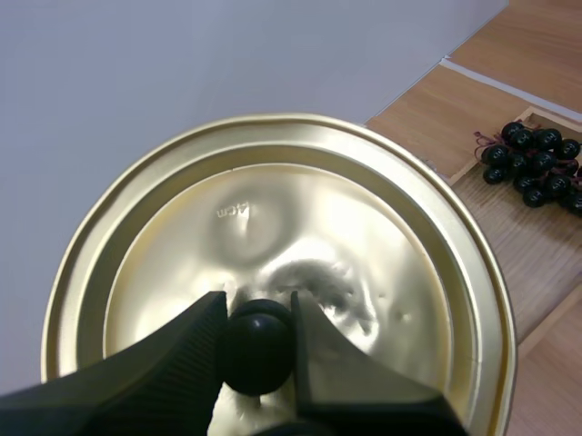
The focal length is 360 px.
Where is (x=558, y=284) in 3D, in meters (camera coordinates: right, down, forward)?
(0.240, 0.062, 0.322)

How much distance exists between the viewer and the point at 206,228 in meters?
0.148

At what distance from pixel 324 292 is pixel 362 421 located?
0.090m

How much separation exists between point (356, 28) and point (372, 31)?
2.9 cm

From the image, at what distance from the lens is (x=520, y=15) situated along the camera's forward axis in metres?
0.517

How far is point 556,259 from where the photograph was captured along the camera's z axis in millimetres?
333

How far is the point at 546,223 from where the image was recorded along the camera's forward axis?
35.2cm

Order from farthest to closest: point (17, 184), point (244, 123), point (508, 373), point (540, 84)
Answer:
1. point (540, 84)
2. point (17, 184)
3. point (244, 123)
4. point (508, 373)

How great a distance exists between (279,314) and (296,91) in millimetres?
308

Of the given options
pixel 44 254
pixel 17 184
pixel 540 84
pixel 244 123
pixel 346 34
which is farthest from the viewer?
pixel 540 84

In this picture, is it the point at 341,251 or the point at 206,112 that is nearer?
the point at 341,251

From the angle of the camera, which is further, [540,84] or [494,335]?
[540,84]

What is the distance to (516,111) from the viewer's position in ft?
1.434

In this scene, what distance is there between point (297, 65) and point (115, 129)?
184 millimetres

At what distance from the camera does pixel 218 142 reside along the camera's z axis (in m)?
0.145

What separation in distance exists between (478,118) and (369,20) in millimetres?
189

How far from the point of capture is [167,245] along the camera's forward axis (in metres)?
0.149

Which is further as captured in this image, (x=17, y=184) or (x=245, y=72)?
(x=245, y=72)

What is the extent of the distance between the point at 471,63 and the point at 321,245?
19.08 inches

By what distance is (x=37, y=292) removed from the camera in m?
0.325

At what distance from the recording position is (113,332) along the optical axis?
144 millimetres

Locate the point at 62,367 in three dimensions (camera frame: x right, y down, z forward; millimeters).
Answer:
(-88, 57, 131)

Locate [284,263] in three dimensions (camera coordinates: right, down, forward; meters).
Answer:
(-0.005, 0.019, 0.143)
